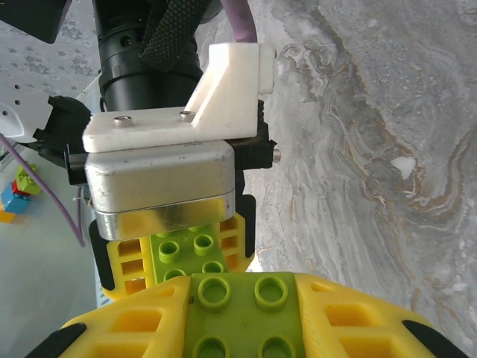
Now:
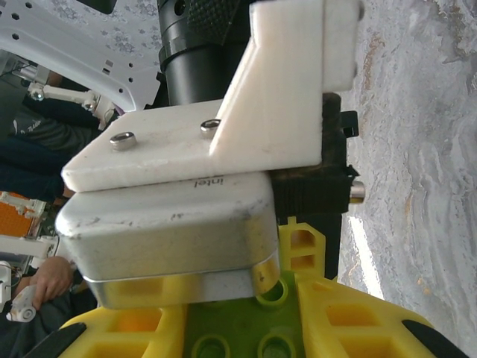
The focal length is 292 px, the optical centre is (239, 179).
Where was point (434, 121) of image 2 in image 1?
[302, 143]
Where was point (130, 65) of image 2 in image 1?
[17, 87]
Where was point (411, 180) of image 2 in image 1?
[292, 187]
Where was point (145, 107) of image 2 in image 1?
[36, 132]
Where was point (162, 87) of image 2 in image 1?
[55, 111]
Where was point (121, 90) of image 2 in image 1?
[5, 113]
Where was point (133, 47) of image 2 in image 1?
[1, 66]
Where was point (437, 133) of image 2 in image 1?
[305, 152]
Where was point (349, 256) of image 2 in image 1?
hidden
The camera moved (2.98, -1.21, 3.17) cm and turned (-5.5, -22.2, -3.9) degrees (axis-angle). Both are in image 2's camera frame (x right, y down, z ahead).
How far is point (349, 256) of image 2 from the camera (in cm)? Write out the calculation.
Same point in image 1: hidden, so can't triangulate
Depth: about 25.8 cm
